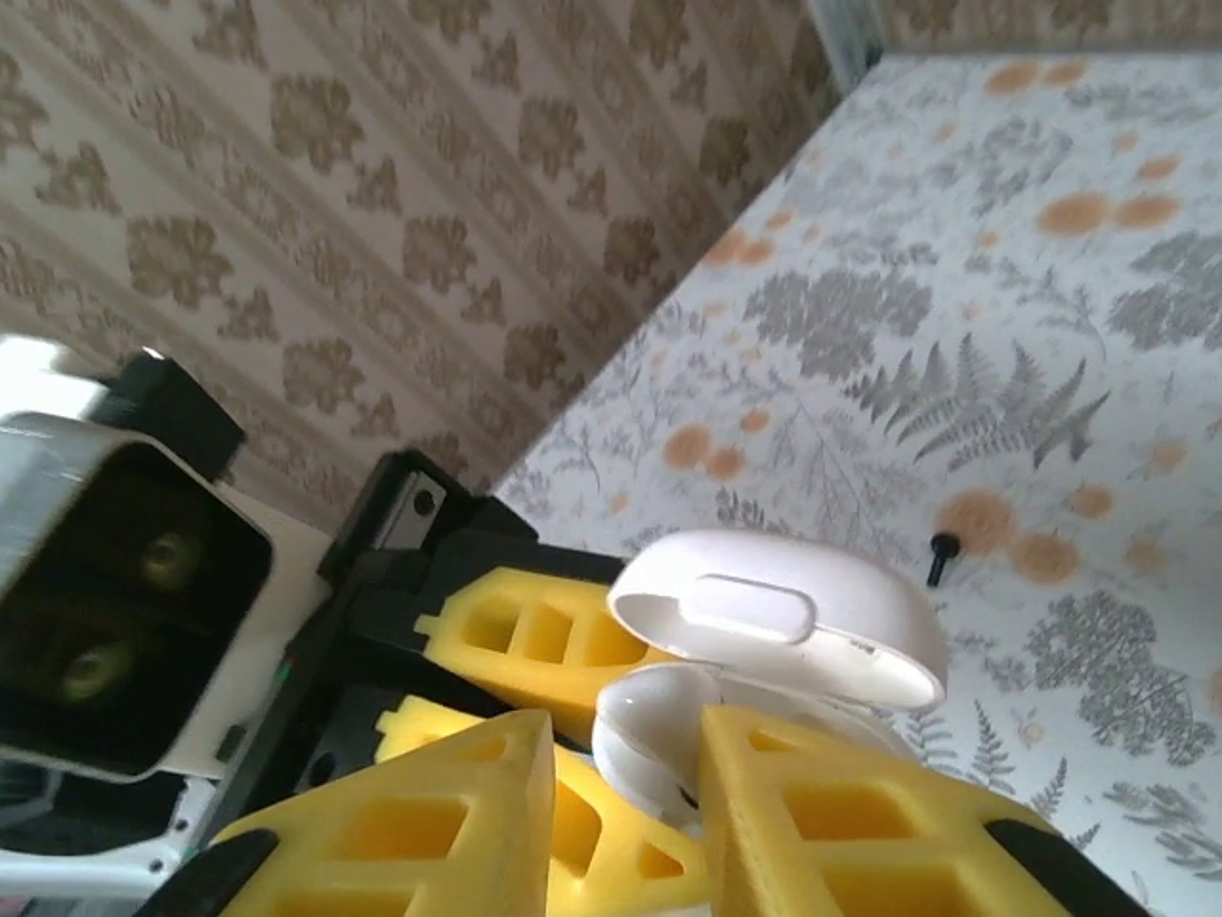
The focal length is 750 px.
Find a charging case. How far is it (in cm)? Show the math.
Pixel: (791, 629)
Edges: (625, 677), (946, 677)
Size in the image = 946 − 625 = 321 px
True size ≈ 4.0 cm
Distance = focal length × true size / size in the image = 750 × 4.0 / 321 = 9.3 cm
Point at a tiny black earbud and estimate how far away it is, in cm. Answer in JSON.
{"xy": [944, 545], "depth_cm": 41.0}
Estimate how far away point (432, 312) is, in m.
0.650
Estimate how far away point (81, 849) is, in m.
0.228
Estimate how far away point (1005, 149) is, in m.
0.563
